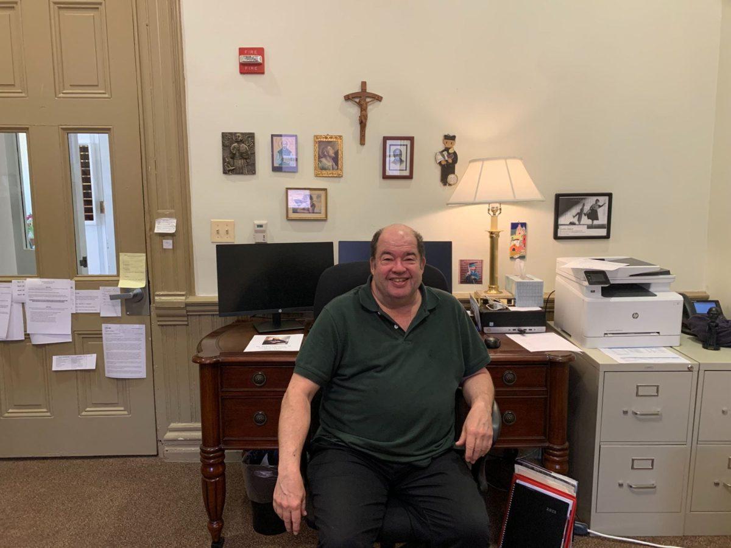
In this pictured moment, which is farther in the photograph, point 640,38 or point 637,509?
point 640,38

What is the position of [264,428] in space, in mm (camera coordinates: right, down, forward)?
(-385, 590, 1942)

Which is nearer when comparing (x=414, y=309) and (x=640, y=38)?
(x=414, y=309)

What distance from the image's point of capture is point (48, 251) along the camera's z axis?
8.13 feet

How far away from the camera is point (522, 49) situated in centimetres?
242

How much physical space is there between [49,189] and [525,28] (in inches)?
94.5

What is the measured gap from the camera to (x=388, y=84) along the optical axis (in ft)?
7.93

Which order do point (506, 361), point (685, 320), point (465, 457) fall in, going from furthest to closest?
point (685, 320) → point (506, 361) → point (465, 457)

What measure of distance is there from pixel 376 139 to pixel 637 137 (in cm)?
128

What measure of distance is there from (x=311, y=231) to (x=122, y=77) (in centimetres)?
113

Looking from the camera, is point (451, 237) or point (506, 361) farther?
point (451, 237)

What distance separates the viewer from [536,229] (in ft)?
8.30

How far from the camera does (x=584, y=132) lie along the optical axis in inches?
97.5

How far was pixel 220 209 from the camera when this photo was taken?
8.06 ft

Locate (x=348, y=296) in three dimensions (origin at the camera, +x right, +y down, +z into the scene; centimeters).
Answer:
(-6, 7, 168)

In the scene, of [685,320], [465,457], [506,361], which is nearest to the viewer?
[465,457]

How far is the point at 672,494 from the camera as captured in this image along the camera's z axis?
2014 mm

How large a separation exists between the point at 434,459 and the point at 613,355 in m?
0.92

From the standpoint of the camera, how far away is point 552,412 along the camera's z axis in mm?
1945

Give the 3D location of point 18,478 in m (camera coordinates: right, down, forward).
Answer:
(-1.66, 0.98, 2.44)

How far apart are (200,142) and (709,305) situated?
2.53m

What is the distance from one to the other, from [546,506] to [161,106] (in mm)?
2348

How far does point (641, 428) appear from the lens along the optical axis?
78.0 inches
